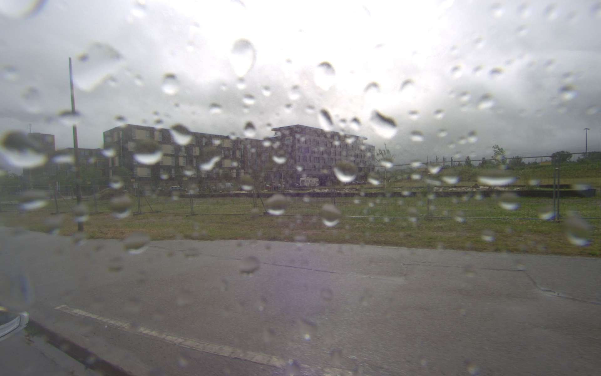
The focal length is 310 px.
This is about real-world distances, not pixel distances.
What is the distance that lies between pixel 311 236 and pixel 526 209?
1125 cm

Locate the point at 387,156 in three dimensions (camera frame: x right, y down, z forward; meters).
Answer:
(10.43, -4.32, 37.18)

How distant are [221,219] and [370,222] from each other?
6.09 meters

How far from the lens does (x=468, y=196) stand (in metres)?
24.2

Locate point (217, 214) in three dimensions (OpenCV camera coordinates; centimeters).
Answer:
(-394, 95, 1459)

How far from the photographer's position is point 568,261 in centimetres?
484

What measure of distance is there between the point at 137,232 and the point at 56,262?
3.02m

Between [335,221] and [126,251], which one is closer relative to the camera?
[126,251]

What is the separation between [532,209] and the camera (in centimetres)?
1341

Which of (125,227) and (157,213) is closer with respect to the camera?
(125,227)

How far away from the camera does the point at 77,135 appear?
989cm

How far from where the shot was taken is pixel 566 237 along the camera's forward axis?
271 inches

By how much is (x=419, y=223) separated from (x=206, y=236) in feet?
21.4

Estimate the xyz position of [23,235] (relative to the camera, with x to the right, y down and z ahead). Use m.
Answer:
(-9.18, 1.32, 10.16)

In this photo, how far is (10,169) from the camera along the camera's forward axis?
6042 cm

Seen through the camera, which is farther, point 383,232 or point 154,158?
point 154,158

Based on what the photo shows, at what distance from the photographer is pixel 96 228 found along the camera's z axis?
35.9 feet

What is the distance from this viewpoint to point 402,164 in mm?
10892

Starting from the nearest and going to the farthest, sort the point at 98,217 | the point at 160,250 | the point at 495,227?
the point at 160,250
the point at 495,227
the point at 98,217

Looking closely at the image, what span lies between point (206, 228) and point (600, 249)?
9.16 metres

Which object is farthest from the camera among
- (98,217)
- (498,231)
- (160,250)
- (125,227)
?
(98,217)

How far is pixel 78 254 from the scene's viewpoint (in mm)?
7004

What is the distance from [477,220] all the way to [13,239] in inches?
566
